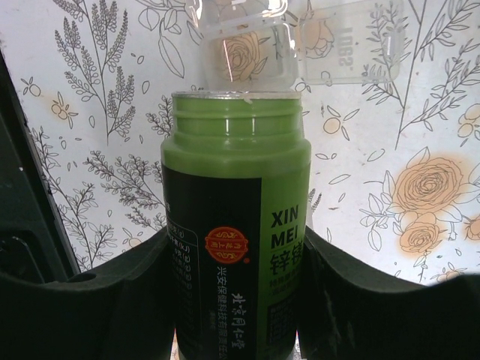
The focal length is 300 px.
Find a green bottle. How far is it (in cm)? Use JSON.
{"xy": [235, 154], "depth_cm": 7.7}
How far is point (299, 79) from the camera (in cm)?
14.9
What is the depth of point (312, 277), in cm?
8.4
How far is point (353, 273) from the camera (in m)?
0.077
